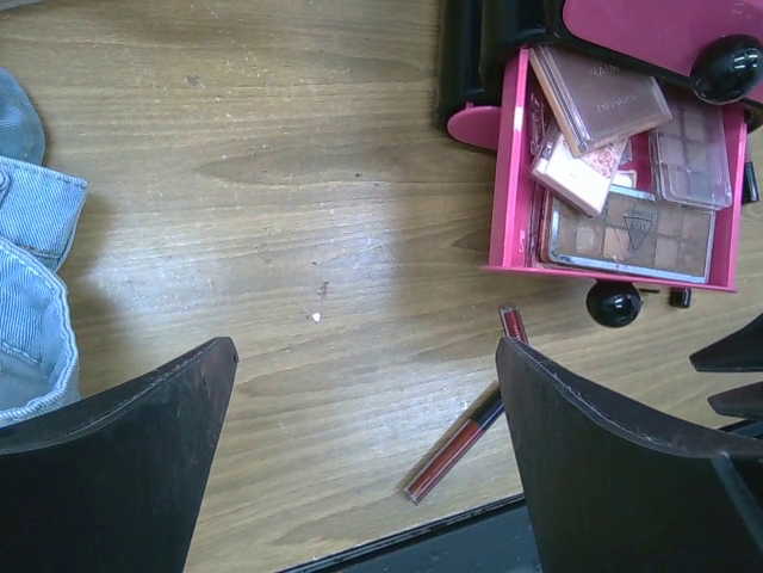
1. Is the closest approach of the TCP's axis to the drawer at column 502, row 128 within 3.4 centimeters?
No.
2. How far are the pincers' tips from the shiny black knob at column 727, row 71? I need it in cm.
21.8
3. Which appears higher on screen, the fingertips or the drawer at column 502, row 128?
The drawer at column 502, row 128.
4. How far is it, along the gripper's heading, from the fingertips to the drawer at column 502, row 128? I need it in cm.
15.6
